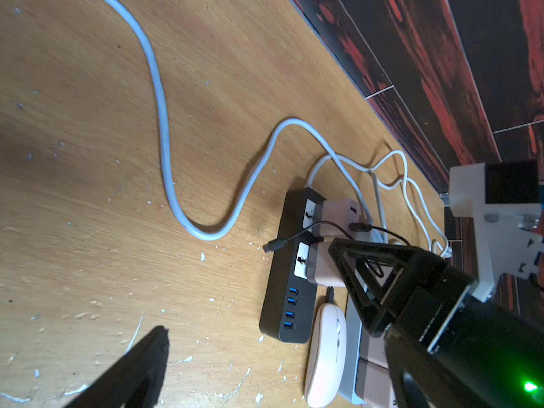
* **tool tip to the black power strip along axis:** 4.4 inches.
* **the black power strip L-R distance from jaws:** Right: 0.7 inches.
